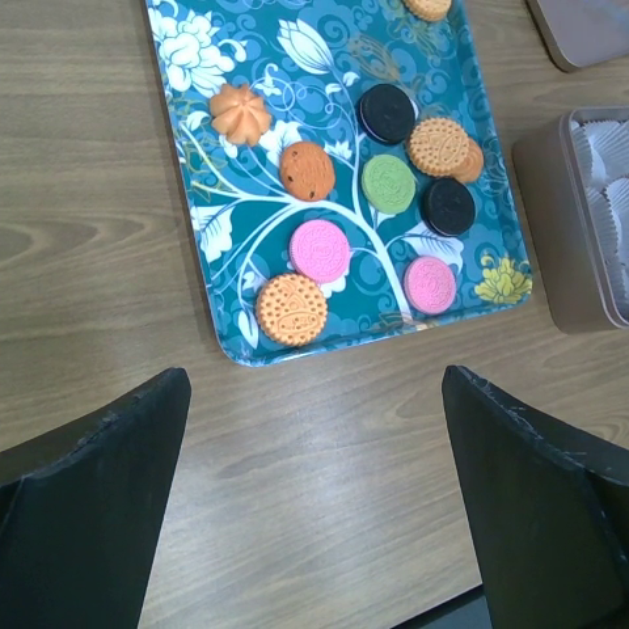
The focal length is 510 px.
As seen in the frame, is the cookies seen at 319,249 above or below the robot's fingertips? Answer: above
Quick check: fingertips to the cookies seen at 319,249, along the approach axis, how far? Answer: approx. 7.1 inches
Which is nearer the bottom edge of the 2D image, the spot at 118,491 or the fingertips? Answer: the spot at 118,491
